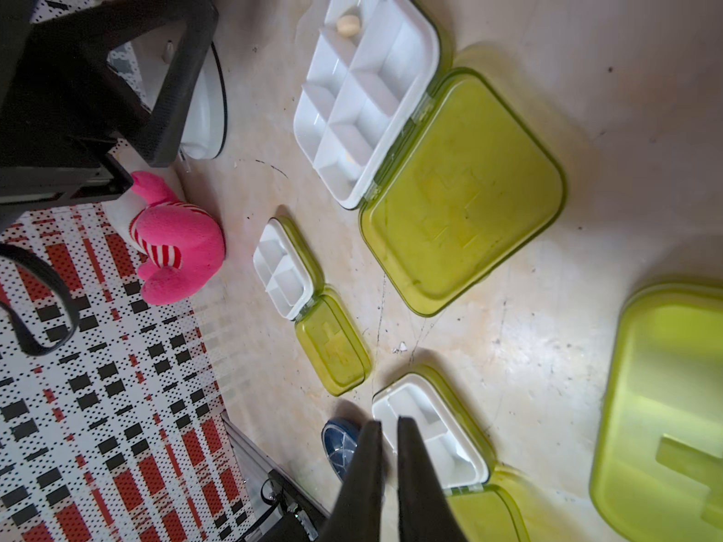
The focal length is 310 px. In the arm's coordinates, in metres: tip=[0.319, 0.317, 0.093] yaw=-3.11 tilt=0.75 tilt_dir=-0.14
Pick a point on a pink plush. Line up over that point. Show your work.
Pink plush: at (179, 237)
Going straight down, the gripper lands at: (500, 335)
Gap right in the image ≈ -0.307 m
Gap up in the image ≈ 0.004 m
Image right, in the arm's axes = (cos(yaw), sin(yaw)) = (cos(-3.11), sin(-3.11)) = (-1.000, -0.032)
Image up, in the arm's axes = (-sin(yaw), cos(yaw)) = (0.032, -1.000)
Move = gap right · image right + gap up · image up = -0.307 · (-1.000, -0.032) + 0.004 · (0.032, -1.000) = (0.307, 0.006) m
Goal = tip + move = (0.319, 0.317) + (0.307, 0.006) = (0.626, 0.323) m
Distance to move = √(0.307² + 0.006²) = 0.307 m
Lined up to begin with (within 0.02 m)? 0.307 ≥ 0.02, so no
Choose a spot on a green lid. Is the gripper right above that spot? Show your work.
Green lid: at (470, 193)
Going straight down, the gripper lands at: (500, 335)
Gap right in the image ≈ -0.021 m
Gap up in the image ≈ 0.063 m
Image right, in the arm's axes = (cos(yaw), sin(yaw)) = (cos(-3.11), sin(-3.11)) = (-1.000, -0.032)
Image up, in the arm's axes = (-sin(yaw), cos(yaw)) = (0.032, -1.000)
Move = gap right · image right + gap up · image up = -0.021 · (-1.000, -0.032) + 0.063 · (0.032, -1.000) = (0.023, -0.062) m
Goal = tip + move = (0.319, 0.317) + (0.023, -0.062) = (0.342, 0.255) m
Distance to move = √(0.023² + (-0.062)²) = 0.066 m
Lined up (within 0.02 m)? 0.066 ≥ 0.02, so no
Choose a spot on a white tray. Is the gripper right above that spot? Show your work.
White tray: at (372, 71)
Going straight down, the gripper lands at: (500, 335)
Gap right in the image ≈ -0.065 m
Gap up in the image ≈ 0.111 m
Image right, in the arm's axes = (cos(yaw), sin(yaw)) = (cos(-3.11), sin(-3.11)) = (-1.000, -0.032)
Image up, in the arm's axes = (-sin(yaw), cos(yaw)) = (0.032, -1.000)
Move = gap right · image right + gap up · image up = -0.065 · (-1.000, -0.032) + 0.111 · (0.032, -1.000) = (0.069, -0.109) m
Goal = tip + move = (0.319, 0.317) + (0.069, -0.109) = (0.388, 0.208) m
Distance to move = √(0.069² + (-0.109)²) = 0.129 m
Lined up (within 0.02 m)? 0.129 ≥ 0.02, so no
